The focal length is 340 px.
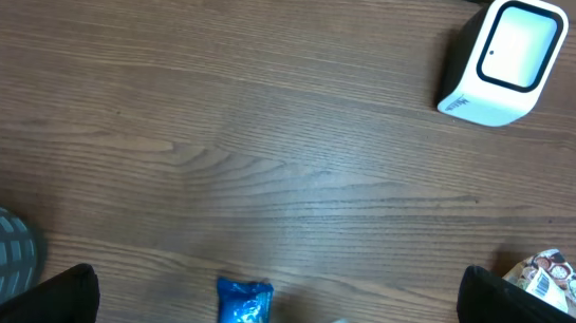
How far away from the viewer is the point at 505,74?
0.38 meters

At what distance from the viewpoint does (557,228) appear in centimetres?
43.5

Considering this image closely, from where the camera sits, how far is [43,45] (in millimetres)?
394

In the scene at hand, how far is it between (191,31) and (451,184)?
37.0 centimetres

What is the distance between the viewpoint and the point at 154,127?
1.299 ft

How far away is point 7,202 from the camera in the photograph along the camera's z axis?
0.37m

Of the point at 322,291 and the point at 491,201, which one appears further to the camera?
the point at 491,201

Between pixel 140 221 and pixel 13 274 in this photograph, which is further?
pixel 140 221

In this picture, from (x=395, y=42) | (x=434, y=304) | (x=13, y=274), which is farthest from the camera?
(x=395, y=42)

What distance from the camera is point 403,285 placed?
405mm

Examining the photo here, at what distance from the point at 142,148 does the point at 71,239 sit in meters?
0.13

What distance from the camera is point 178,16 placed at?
41.6 cm

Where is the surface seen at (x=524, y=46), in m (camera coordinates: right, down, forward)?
(0.251, -0.122, 0.373)

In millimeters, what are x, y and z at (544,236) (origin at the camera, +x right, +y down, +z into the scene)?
(317, 93, 432)

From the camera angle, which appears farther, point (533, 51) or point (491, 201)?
point (491, 201)

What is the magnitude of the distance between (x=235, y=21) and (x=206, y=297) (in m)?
0.33

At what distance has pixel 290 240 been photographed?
397 mm

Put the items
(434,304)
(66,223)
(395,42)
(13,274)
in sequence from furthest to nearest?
1. (395,42)
2. (434,304)
3. (66,223)
4. (13,274)

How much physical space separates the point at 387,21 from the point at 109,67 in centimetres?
35.0

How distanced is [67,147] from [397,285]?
415 millimetres

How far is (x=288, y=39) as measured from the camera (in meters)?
0.43

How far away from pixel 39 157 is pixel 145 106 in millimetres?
132

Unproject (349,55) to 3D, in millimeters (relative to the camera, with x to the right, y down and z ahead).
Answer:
(76, -133, 434)
